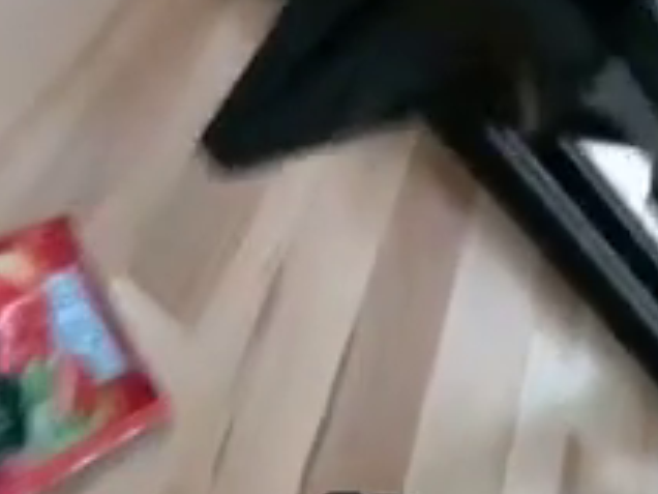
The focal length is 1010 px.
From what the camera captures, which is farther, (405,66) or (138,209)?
(138,209)

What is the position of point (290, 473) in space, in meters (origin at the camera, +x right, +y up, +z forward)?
(-0.013, -0.073, 0.319)

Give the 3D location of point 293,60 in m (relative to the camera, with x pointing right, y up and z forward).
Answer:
(-0.008, 0.040, 0.229)

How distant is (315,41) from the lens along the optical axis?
0.228 m

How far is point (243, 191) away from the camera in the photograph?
36.6 cm

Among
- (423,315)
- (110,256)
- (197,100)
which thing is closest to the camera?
(110,256)

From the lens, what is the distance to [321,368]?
354 millimetres

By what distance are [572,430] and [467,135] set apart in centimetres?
14.7

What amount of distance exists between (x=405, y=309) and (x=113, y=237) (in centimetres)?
14.0

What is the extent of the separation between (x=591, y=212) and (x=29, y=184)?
329 mm

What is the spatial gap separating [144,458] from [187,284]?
65 millimetres

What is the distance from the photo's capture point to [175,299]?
317mm

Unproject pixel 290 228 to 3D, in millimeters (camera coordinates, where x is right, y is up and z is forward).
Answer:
(-15, 6, 375)

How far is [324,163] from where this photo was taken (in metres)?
0.410

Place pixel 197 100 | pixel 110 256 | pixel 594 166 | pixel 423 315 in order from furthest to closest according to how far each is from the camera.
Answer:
pixel 594 166 > pixel 423 315 > pixel 197 100 > pixel 110 256

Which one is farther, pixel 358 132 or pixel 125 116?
pixel 125 116

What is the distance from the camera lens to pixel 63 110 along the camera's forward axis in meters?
0.318

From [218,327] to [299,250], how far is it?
0.194 ft

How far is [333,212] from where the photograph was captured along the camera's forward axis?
0.399 m

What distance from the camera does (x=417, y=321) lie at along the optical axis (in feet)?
1.346

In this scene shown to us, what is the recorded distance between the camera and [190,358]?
31.0cm

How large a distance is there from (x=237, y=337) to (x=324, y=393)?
41 millimetres

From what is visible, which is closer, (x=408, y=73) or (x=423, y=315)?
(x=408, y=73)
